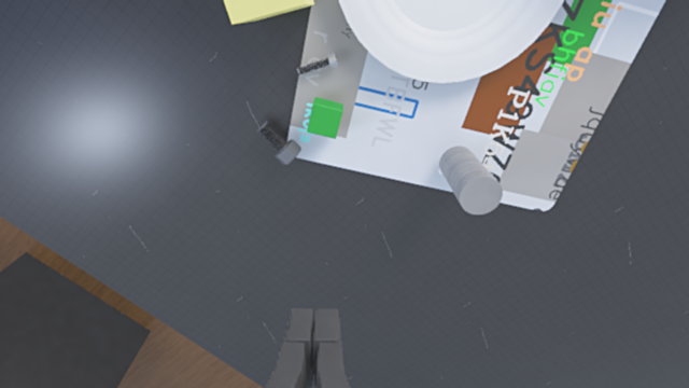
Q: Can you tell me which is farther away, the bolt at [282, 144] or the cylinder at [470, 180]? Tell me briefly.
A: The more distant is the bolt.
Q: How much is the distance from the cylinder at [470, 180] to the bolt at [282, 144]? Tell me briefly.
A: Looks like 19.4 centimeters.
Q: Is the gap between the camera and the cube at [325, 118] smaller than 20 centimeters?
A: No
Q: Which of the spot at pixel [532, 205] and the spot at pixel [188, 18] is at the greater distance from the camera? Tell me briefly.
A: the spot at pixel [532, 205]
